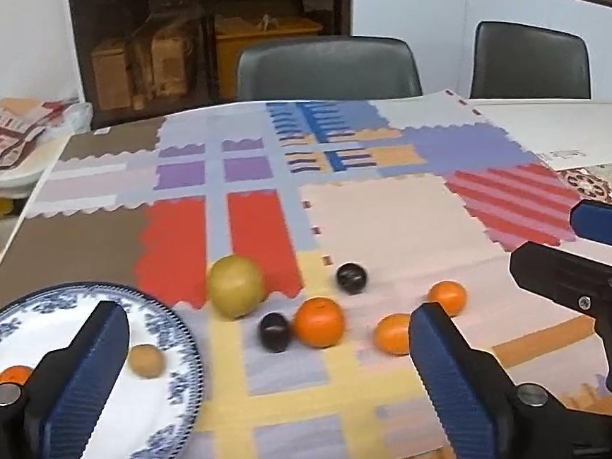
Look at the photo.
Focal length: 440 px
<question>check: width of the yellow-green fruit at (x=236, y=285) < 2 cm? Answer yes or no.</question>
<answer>no</answer>
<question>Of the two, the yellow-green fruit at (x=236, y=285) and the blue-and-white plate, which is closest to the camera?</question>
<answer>blue-and-white plate</answer>
